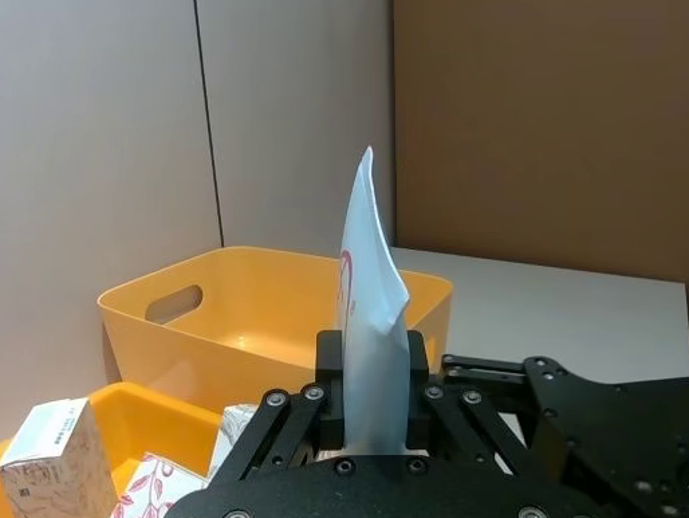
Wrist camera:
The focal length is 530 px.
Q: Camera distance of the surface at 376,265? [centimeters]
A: 15.4 centimeters.
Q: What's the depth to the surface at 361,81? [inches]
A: 33.9 inches.
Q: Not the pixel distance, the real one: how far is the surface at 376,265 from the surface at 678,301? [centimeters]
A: 72.4 centimeters.
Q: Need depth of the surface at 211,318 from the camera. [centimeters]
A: 61.9 centimeters.
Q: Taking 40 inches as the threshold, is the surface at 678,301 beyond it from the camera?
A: No.
